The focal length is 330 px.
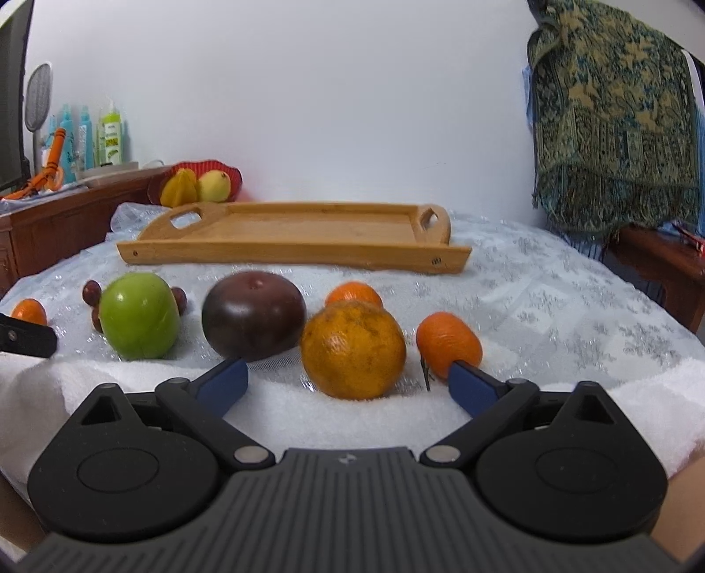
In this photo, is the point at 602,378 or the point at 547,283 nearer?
the point at 602,378

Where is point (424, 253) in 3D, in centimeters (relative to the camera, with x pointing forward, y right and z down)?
(27.9, 6.5, -2.4)

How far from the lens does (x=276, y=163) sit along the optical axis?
0.765 meters

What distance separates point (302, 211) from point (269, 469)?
504 millimetres

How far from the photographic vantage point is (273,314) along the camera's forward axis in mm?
176

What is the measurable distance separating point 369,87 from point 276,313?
690mm

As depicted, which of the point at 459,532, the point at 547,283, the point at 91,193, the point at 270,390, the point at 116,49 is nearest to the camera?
the point at 459,532

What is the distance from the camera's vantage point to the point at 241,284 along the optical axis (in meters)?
0.186

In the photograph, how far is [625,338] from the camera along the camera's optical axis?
194mm

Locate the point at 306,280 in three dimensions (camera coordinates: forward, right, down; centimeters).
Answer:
(27.5, -3.6, -0.1)

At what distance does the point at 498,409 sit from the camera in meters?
0.073

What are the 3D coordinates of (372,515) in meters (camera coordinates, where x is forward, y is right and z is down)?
(0.042, 0.004, 0.036)

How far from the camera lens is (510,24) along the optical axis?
1.817 feet

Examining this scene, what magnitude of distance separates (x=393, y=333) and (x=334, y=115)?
709 millimetres

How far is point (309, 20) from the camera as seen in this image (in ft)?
2.018

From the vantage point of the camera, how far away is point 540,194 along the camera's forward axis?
0.591 meters

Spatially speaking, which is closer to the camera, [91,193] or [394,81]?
[91,193]

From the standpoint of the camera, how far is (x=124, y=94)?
27.87 inches

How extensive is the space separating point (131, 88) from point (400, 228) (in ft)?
3.061

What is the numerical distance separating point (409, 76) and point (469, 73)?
14.6 centimetres

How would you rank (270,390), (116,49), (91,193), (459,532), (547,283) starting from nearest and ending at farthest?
(459,532) < (270,390) < (547,283) < (91,193) < (116,49)

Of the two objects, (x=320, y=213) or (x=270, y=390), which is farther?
(x=320, y=213)

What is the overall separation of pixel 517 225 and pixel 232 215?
20.04 inches
